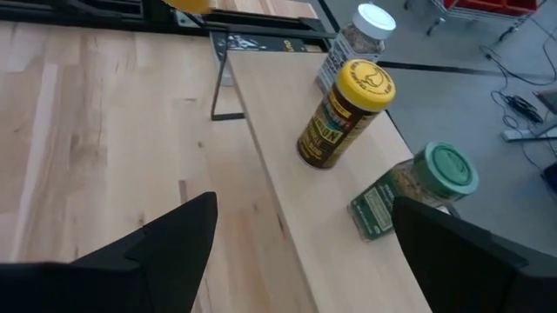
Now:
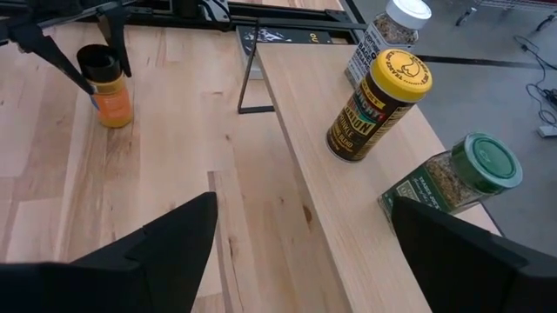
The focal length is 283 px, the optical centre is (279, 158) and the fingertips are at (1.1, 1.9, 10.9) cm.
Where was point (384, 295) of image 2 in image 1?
[353, 301]
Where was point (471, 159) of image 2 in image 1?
[430, 168]
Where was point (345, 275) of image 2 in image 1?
[314, 283]
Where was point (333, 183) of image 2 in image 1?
[304, 192]
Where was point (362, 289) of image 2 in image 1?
[331, 296]
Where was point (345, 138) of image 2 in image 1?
[315, 146]
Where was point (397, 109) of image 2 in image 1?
[362, 118]
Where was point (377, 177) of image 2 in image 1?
[346, 184]
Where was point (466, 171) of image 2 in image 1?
[426, 179]
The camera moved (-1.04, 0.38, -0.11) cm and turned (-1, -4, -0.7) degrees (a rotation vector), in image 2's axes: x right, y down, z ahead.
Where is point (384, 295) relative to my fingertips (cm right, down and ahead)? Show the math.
Same point in image 1: (353, 301)
Lens distortion: small
Without the rotation = (353, 301) rotated by (1, 4, 0.7) degrees = (372, 299)
Shift in x = 372 - 384 = -12 px
Pixels from centre = 372 - 279 = 93 px
Depth = (focal length * move right - pixels from centre * move ahead) / shift = (283 * (-1.04) - 93 * (-0.11)) / (-12) = (-294.32 - (-10.23)) / (-12) = -284.09 / (-12) = 23.7 cm
Right of the camera = (x - centre x) * depth / focal length = (384 - 279) * 23.7 / 283 = 8.8 cm
Down from the camera = (y - centre y) * depth / focal length = (295 - 158) * 23.7 / 283 = 11.5 cm
From the fingertips = (right, down, depth) - fingertips = (8.8, 11.5, 23.7) - (1.1, 1.9, 10.9) = (7.7, 9.6, 12.8) cm
Between the fingers? no
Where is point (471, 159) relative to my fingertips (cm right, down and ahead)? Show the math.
Same point in image 1: (430, 168)
Lens distortion: small
Without the rotation = (430, 168) rotated by (1, 4, 0.7) degrees = (456, 165)
Shift in x = 456 - 471 = -15 px
Pixels from centre = 456 - 279 = 177 px
Depth = (focal length * move right - pixels from centre * move ahead) / shift = (283 * (-1.04) - 177 * (-0.11)) / (-15) = (-294.32 - (-19.47)) / (-15) = -274.85 / (-15) = 18.3 cm
Right of the camera = (x - centre x) * depth / focal length = (471 - 279) * 18.3 / 283 = 12.4 cm
Down from the camera = (y - centre y) * depth / focal length = (159 - 158) * 18.3 / 283 = 0.1 cm
From the fingertips = (right, down, depth) - fingertips = (12.4, 0.1, 18.3) - (1.1, 1.9, 10.9) = (11.3, -1.8, 7.4) cm
Between the fingers? no
